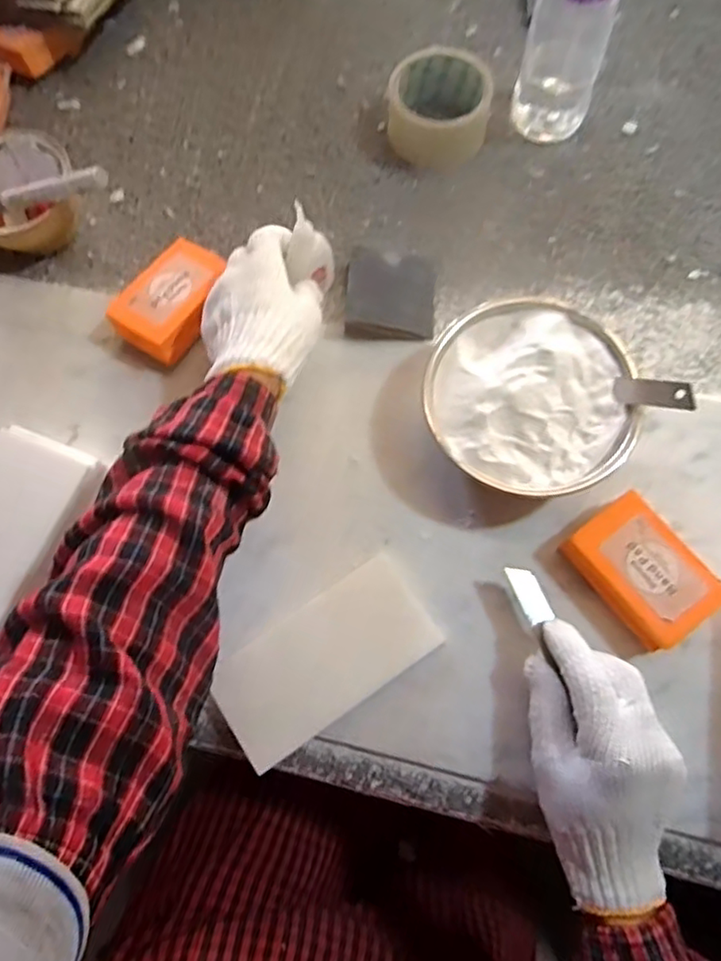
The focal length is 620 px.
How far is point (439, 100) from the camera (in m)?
0.524
